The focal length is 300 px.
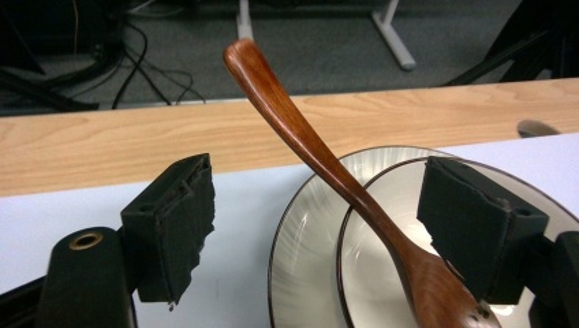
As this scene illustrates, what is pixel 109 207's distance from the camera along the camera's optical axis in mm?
192

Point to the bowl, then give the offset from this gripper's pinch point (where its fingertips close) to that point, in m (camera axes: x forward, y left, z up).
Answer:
(369, 269), offset (0.006, -0.023, -0.035)

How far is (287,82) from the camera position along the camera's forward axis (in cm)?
126.2

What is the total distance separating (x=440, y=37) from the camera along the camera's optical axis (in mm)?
1596

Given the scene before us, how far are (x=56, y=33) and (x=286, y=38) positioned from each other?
938 millimetres

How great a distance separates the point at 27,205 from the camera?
188 millimetres

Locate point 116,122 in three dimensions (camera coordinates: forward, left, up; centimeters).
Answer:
(26.2, 15.4, 3.7)

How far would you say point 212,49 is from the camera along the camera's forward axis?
1375 mm

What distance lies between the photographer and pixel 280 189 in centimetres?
21.2

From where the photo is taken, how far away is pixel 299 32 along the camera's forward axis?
1511mm

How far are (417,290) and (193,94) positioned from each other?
1.198 m

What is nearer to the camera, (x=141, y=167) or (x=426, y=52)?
(x=141, y=167)

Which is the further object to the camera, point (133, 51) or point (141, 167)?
point (133, 51)

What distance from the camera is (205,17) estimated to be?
153.9 centimetres

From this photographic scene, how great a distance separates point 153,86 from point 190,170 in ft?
4.156

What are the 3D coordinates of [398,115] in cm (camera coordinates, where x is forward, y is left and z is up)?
(30.1, -11.0, 5.0)

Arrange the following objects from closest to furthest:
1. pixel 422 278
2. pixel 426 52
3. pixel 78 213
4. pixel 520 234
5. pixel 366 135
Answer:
pixel 520 234 < pixel 422 278 < pixel 78 213 < pixel 366 135 < pixel 426 52

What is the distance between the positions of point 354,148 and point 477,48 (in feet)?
5.624
